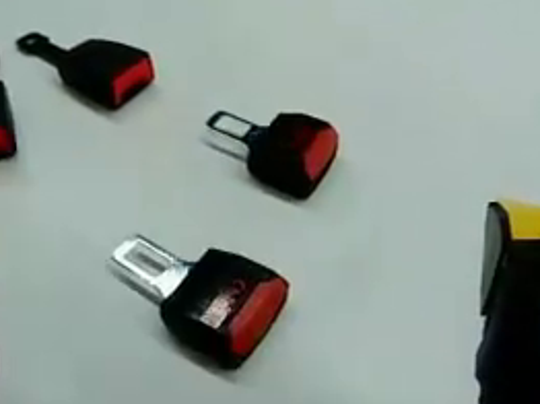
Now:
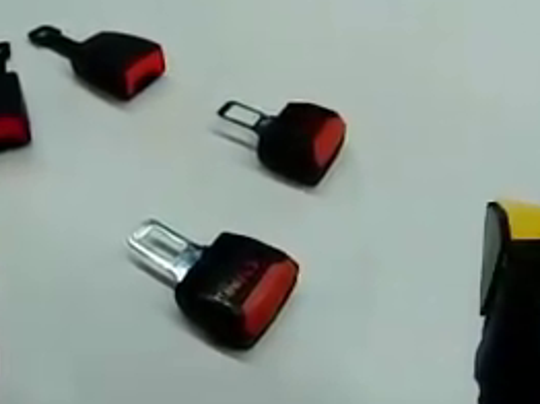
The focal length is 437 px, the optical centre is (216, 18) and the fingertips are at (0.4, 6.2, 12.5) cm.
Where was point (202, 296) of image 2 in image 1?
[188, 315]
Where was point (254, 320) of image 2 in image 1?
[241, 340]
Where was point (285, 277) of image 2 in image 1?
[274, 295]
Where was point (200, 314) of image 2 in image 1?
[187, 333]
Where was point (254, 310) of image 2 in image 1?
[241, 330]
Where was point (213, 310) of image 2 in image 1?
[199, 329]
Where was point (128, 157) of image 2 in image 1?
[116, 168]
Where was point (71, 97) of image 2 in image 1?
[58, 107]
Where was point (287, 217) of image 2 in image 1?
[277, 231]
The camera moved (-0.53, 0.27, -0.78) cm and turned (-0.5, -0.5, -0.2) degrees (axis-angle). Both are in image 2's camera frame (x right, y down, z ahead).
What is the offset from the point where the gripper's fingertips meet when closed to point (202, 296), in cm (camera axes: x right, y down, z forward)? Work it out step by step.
Match in image 1: (188, 315)
Lens distortion: too large to triangulate
Estimated depth ≈ 17.4 cm
Right of the camera ≈ -0.7 cm
Down from the camera ≈ 13.0 cm
Offset = (right, down, depth) − fingertips = (-0.7, 13.0, 17.4) − (0.4, 6.2, 12.5) = (-1.1, 6.8, 4.9) cm
Between the fingers? no
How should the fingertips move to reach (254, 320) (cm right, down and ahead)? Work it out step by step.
Match in image 1: (241, 340)
Lens distortion: too large to triangulate
Estimated depth ≈ 16.5 cm
Right of the camera ≈ 1.7 cm
Down from the camera ≈ 13.9 cm
Offset = (right, down, depth) − fingertips = (1.7, 13.9, 16.5) − (0.4, 6.2, 12.5) = (1.3, 7.7, 4.0) cm
Between the fingers? no
